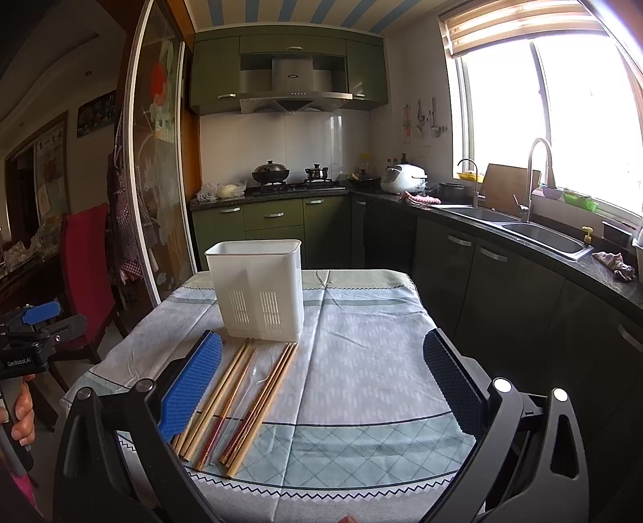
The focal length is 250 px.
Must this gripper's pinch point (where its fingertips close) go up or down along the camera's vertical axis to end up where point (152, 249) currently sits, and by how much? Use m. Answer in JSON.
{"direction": "up", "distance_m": 0.115}

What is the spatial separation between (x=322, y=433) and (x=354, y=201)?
71.48 inches

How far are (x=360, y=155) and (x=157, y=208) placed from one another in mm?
2014

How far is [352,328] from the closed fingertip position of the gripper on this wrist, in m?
0.310

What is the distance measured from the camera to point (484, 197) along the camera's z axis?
3.835 ft

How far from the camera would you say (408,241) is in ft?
4.156

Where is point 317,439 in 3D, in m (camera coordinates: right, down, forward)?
(-0.002, 0.195, 0.229)

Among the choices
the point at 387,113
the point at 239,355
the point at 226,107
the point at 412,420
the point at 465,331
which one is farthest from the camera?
the point at 387,113

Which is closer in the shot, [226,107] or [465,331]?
[465,331]

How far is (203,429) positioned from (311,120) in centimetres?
252.1

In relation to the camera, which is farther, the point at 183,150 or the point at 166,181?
the point at 183,150

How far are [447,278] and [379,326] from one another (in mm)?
738

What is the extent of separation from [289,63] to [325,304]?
2174mm

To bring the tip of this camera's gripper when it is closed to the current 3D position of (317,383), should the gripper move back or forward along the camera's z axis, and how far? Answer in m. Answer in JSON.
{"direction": "forward", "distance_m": 0.181}

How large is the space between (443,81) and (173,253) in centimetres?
220.1

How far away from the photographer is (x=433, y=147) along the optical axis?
5.268ft

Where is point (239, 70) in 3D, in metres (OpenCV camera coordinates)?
(-0.656, -1.603, 1.485)

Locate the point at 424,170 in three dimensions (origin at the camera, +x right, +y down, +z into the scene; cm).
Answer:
(84.5, -76.1, 175.2)

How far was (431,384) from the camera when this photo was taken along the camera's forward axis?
0.947 ft

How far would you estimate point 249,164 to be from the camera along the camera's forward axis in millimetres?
2154

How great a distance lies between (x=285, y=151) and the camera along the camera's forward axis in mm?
2200

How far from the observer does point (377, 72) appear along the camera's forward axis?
5.733 ft

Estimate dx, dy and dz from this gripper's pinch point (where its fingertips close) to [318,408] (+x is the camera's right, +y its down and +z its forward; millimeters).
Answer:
(-3, 141, 142)

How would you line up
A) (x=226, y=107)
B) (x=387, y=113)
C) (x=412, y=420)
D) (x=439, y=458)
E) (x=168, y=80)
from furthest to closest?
(x=387, y=113), (x=226, y=107), (x=168, y=80), (x=412, y=420), (x=439, y=458)

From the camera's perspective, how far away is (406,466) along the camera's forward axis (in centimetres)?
18.3

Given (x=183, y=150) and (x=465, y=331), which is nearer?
(x=465, y=331)

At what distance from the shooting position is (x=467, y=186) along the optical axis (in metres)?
1.341
